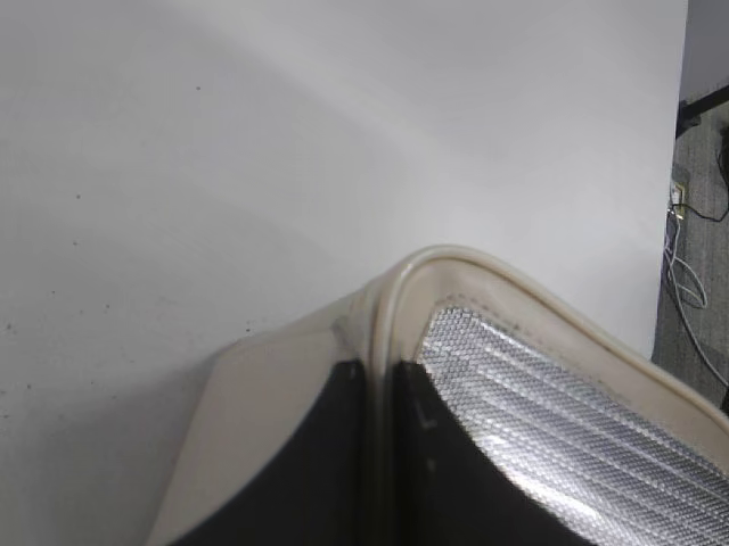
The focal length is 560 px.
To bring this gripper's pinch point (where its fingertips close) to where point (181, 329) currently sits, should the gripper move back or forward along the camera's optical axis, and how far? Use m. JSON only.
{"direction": "forward", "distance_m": 0.121}

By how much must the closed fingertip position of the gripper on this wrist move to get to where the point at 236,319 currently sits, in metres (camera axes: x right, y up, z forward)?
(-0.060, 0.003, 0.132)

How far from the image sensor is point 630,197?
0.391m

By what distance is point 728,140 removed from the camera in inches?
73.10

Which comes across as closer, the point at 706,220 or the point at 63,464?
the point at 63,464

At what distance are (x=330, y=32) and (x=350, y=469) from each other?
277mm

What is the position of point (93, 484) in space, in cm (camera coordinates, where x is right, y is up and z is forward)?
(-10.3, -8.7, 21.5)

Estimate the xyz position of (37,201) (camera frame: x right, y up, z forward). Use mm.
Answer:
(-132, 21, 229)

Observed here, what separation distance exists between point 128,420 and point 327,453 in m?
0.172

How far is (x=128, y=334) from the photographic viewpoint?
0.232 m

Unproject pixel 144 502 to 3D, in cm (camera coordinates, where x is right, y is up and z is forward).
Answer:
(-8.6, -9.7, 22.1)

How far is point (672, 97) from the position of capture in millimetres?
442

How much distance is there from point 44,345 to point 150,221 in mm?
64

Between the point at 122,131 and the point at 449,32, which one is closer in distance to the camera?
the point at 122,131

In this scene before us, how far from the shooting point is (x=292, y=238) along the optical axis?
27.4cm

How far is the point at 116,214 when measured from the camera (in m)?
0.241

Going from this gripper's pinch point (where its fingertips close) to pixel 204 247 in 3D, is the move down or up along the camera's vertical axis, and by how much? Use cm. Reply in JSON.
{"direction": "up", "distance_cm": 3.5}

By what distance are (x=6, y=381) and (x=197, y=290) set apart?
0.253 ft

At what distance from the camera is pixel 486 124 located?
34.8 centimetres

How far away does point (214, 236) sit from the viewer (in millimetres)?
257

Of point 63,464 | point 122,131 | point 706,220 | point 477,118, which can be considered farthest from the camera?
point 706,220

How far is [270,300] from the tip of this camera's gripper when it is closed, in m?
0.149

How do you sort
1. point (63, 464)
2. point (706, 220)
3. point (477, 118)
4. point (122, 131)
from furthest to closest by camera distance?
point (706, 220)
point (477, 118)
point (122, 131)
point (63, 464)

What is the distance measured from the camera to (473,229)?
0.324 meters

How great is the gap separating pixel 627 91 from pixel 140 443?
39.4cm

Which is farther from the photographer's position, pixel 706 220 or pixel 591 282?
pixel 706 220

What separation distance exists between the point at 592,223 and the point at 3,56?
1.096 feet
